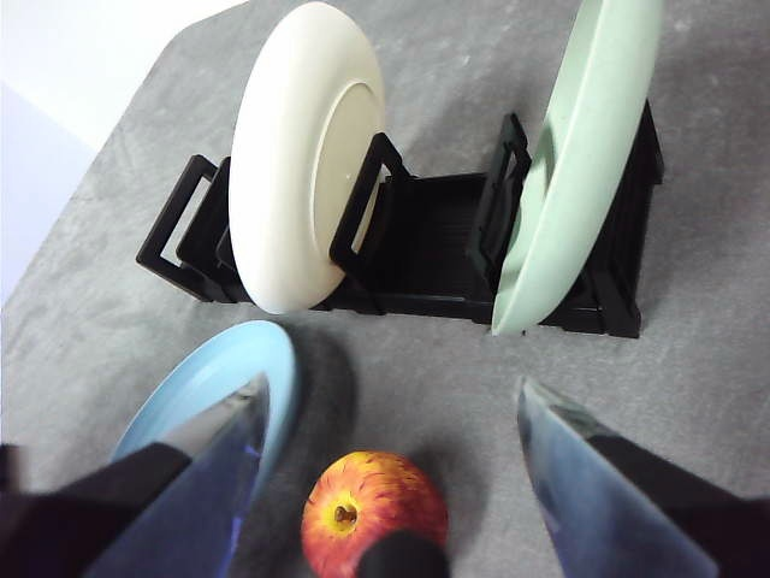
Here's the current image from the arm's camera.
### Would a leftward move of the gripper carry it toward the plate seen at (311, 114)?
yep

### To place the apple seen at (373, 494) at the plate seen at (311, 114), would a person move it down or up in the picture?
up

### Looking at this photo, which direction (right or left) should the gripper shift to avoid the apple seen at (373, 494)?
right

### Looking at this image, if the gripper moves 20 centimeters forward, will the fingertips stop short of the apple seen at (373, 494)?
nope

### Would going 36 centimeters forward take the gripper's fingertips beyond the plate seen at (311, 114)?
yep

